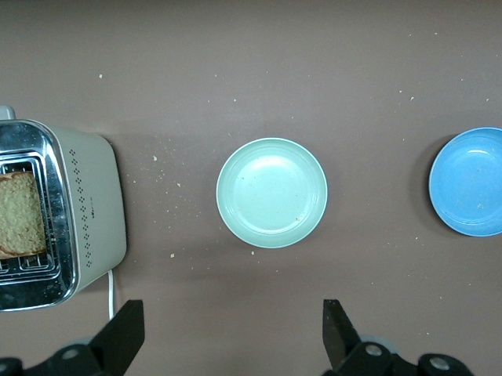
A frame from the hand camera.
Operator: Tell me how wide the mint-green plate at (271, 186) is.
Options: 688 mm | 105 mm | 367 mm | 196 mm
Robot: 196 mm
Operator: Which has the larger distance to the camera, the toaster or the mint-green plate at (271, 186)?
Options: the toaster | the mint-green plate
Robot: the mint-green plate
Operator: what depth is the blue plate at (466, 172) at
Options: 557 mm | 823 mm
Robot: 557 mm
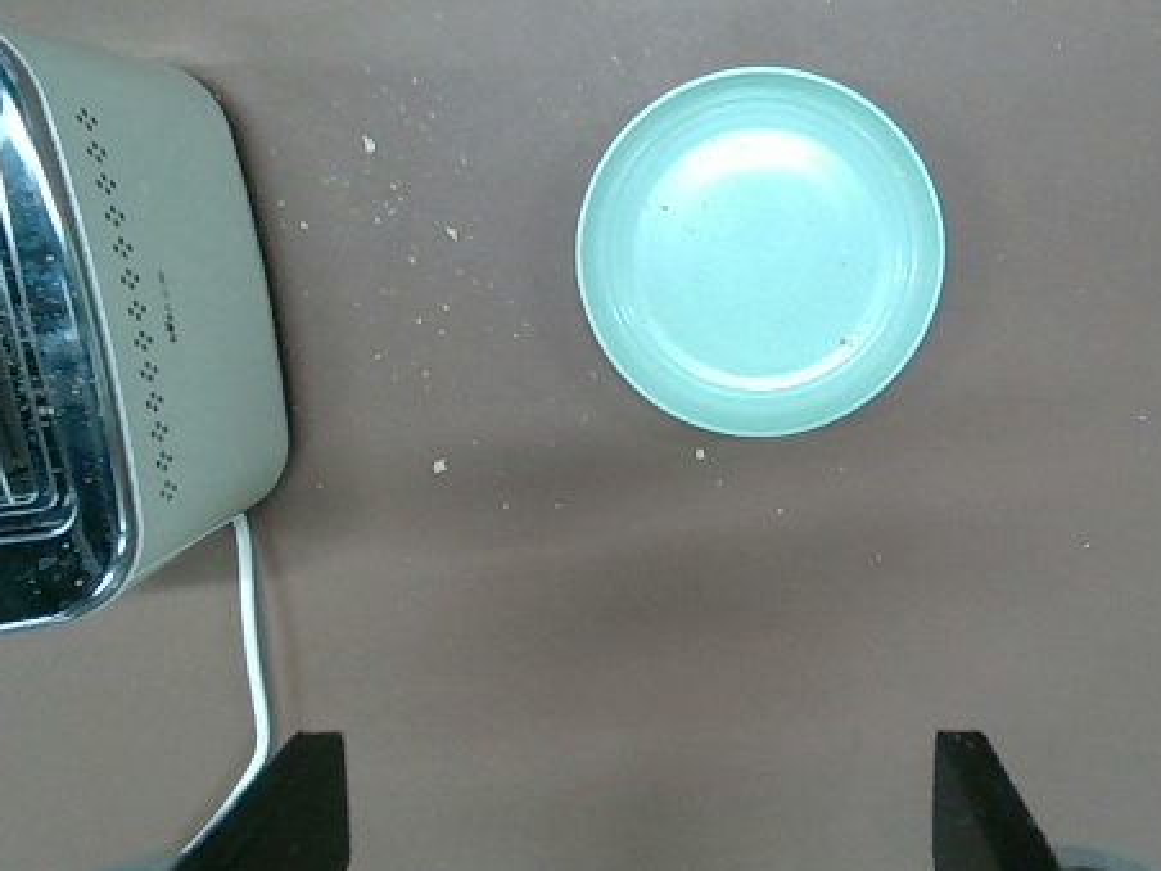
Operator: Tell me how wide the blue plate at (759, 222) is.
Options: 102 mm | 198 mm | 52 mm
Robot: 198 mm
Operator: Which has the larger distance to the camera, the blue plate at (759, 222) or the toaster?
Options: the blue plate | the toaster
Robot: the blue plate
